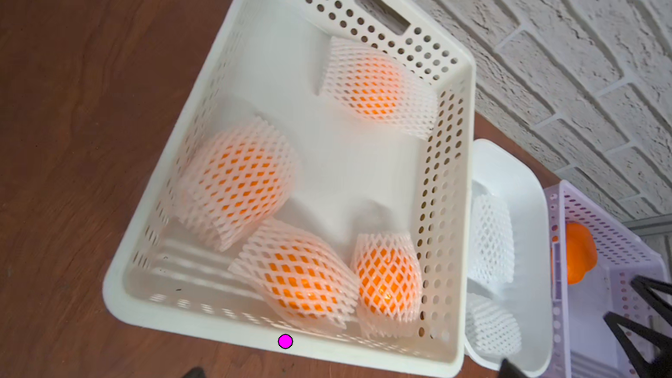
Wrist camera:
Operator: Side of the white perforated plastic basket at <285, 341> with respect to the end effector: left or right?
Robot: left
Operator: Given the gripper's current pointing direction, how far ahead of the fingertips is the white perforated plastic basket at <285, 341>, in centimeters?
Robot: 6.5
